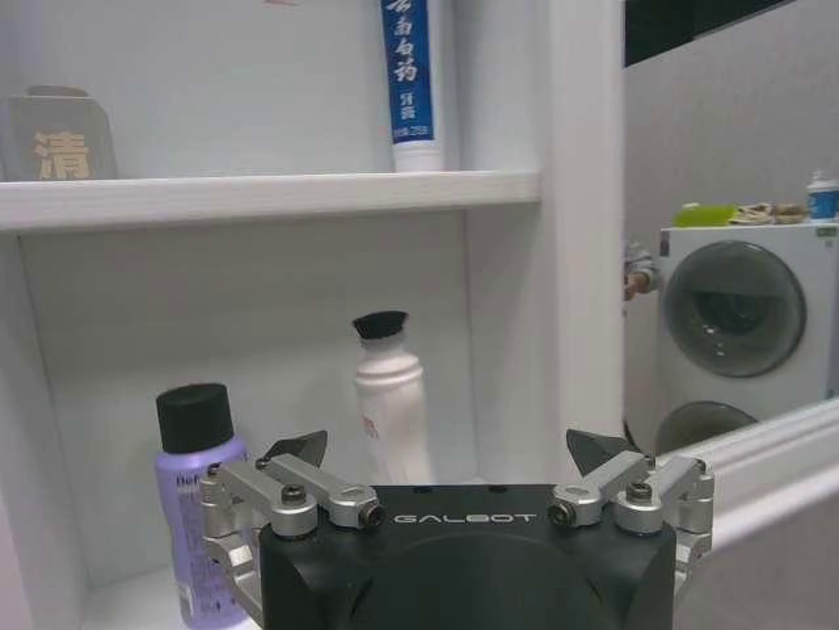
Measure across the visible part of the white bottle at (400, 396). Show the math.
Physical size ~ 3.8 cm
Endpoints: (358, 401), (425, 394)
Size in the image = sqrt((425 - 358)**2 + (401 - 394)**2) = 67 px
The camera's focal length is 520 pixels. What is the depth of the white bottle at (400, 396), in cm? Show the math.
Depth = focal length * physical size / size in the image = 520 * 3.8 / 67 = 29.5 cm
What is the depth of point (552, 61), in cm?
26.4
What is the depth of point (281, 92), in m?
0.311
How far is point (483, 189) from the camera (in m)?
0.273
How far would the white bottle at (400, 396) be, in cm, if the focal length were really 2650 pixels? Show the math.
Depth = focal length * physical size / size in the image = 2650 * 3.8 / 67 = 150.3 cm
